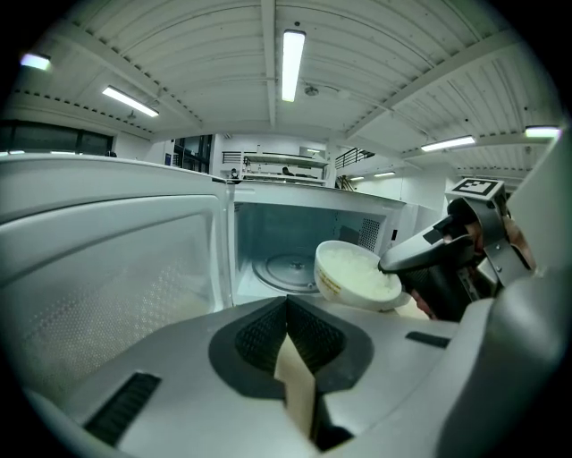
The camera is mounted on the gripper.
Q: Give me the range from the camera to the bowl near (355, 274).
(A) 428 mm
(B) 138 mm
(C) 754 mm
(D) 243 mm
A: B
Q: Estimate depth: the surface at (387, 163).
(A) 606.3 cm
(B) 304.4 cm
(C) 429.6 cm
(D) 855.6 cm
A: C
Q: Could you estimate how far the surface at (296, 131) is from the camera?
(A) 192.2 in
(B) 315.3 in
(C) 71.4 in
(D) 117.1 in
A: D
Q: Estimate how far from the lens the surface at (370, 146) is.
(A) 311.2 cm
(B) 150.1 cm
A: A
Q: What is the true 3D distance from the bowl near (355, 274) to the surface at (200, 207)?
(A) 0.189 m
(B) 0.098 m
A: A
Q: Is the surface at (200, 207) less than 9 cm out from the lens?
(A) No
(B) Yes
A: A
